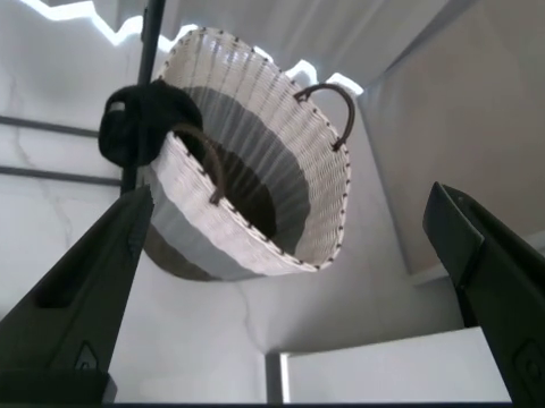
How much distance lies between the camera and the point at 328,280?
1.120 meters

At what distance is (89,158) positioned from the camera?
0.953 metres

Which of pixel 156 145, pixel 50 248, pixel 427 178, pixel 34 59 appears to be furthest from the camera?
pixel 427 178

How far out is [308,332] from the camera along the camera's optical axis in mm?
1023

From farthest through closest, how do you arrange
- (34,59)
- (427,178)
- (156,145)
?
(427,178) > (34,59) > (156,145)

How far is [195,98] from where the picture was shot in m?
0.841

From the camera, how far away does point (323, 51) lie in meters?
1.413

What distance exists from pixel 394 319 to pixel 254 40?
106.8 cm

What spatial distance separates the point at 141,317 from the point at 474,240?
2.750ft

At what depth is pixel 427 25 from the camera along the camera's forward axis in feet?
4.411

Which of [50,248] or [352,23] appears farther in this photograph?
[352,23]

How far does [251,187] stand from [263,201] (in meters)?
0.050

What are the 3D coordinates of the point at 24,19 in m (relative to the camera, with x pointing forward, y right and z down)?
(1.024, -0.708, -0.526)

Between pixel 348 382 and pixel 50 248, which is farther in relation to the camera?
pixel 50 248

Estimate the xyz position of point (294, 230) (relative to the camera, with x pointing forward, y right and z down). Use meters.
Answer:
(0.822, 0.047, 0.059)

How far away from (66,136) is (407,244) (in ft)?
3.631

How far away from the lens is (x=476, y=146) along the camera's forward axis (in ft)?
3.720

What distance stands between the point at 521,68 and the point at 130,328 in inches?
49.12

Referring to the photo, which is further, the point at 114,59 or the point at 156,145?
the point at 114,59

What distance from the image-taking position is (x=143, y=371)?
81.5 cm

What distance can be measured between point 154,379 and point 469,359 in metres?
0.653

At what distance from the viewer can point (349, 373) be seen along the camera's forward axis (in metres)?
0.647

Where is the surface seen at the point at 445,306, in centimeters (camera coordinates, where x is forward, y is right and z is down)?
(129.0, 59.6, 35.5)
